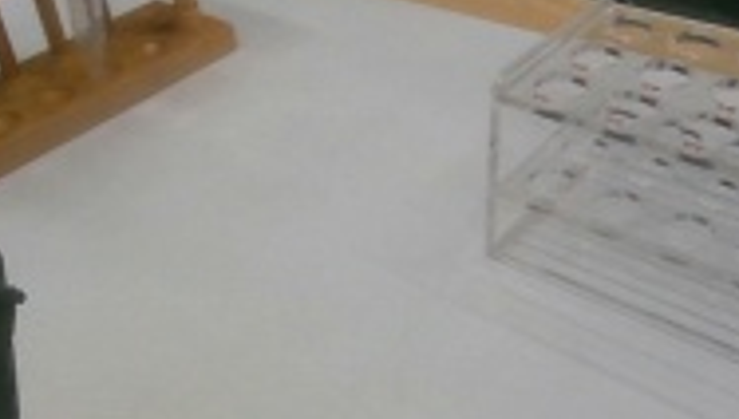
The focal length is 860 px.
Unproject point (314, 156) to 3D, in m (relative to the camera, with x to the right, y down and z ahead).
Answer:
(-0.025, -0.024, 0.386)

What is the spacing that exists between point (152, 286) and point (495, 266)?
0.421ft

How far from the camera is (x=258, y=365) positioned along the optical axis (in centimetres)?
28.5

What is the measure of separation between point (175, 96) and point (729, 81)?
0.269m

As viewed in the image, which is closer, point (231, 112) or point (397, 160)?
point (397, 160)

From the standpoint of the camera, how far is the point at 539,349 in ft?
0.927

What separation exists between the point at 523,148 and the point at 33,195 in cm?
21.7

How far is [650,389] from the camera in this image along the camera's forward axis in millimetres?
267

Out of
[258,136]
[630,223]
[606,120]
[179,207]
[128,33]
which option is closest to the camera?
[606,120]

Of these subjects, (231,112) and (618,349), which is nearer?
(618,349)

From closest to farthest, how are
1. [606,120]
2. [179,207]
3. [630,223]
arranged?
[606,120] < [630,223] < [179,207]

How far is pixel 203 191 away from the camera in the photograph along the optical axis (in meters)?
0.369

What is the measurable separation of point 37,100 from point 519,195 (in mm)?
241

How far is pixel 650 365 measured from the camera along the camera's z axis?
0.275m

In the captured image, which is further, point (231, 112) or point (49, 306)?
point (231, 112)

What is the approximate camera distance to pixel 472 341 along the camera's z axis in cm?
28.8

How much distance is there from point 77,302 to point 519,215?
173mm

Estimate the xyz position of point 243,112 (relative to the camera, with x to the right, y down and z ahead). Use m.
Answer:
(-0.062, -0.047, 0.420)

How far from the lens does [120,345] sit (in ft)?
0.973

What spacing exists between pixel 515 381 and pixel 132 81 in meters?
0.258

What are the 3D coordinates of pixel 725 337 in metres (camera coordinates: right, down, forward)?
(0.115, 0.042, 0.281)

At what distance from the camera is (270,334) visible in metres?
0.297

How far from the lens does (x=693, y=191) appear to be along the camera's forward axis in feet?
0.918
